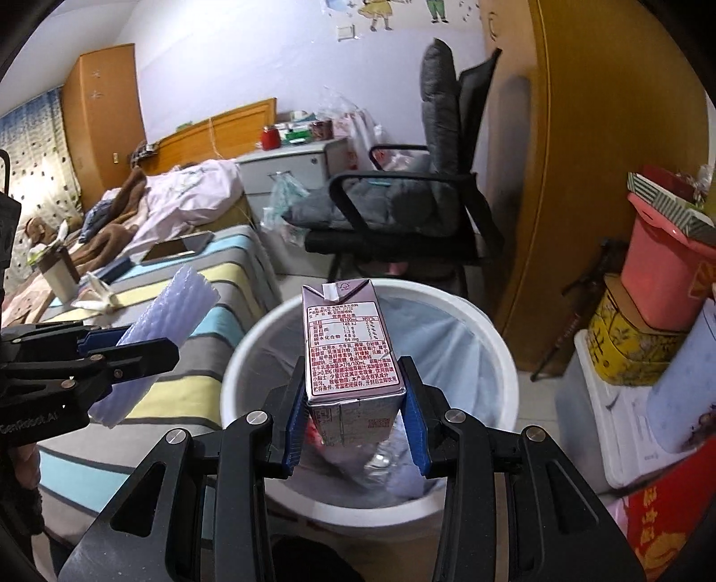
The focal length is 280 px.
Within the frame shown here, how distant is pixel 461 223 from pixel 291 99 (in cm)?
117.9

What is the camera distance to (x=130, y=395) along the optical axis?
12.3 centimetres

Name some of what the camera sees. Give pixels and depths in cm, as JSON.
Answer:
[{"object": "white bin", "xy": [470, 313], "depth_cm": 24.3}]

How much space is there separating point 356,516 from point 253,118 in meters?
1.591

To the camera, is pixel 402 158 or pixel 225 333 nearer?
pixel 225 333

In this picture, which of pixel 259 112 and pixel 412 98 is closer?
pixel 412 98

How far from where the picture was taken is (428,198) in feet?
1.766

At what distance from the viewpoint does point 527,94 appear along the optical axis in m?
0.364

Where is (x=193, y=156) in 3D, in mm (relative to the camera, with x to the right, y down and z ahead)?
(-1016, -907, 1398)

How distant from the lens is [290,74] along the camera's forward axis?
1.066m

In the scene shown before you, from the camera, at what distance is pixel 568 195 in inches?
15.42

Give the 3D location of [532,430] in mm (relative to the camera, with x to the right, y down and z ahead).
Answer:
(56, 41, 64)

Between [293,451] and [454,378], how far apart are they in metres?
0.229

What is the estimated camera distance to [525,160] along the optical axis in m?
0.460

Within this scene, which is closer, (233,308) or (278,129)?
(233,308)

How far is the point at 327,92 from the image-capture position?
1.002 m

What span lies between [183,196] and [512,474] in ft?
3.984

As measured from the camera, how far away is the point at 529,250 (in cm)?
50.9
